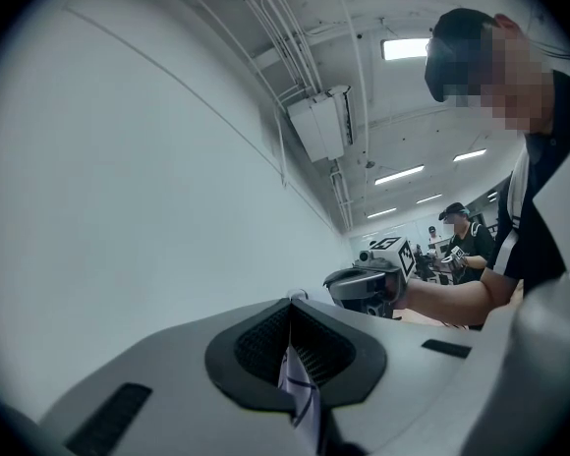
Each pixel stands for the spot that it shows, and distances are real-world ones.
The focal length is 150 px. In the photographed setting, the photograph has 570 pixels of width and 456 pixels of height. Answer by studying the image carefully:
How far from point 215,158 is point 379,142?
3382 millimetres

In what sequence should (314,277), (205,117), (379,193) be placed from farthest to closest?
(379,193)
(314,277)
(205,117)

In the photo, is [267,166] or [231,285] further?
[267,166]

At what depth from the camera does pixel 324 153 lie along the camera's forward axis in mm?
1929

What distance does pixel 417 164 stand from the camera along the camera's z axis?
3168 millimetres

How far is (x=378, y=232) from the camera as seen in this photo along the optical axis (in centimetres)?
564.7

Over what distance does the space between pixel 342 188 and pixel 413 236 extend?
4.605 metres

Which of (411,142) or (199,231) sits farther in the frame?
(411,142)

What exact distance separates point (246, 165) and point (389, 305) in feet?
2.799

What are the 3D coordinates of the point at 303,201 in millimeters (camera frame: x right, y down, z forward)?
(211, -304, 1693)

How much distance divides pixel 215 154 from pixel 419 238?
22.850 ft

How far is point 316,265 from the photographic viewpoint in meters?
1.475

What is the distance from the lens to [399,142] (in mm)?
2475

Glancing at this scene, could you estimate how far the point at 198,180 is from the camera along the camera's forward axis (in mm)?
469

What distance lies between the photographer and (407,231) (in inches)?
197.84

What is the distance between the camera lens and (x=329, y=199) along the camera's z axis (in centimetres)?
410.9

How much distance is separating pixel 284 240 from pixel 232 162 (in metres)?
0.561

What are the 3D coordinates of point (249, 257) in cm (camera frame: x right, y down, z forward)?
(-15.0, 12.6, 60.5)

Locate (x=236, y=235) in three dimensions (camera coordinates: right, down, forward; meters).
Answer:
(-0.195, 0.030, 0.576)

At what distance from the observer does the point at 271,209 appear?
925mm

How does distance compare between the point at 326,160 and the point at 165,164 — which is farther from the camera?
the point at 326,160

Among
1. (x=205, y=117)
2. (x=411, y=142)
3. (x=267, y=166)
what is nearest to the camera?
(x=205, y=117)

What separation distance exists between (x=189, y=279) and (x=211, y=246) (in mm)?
133
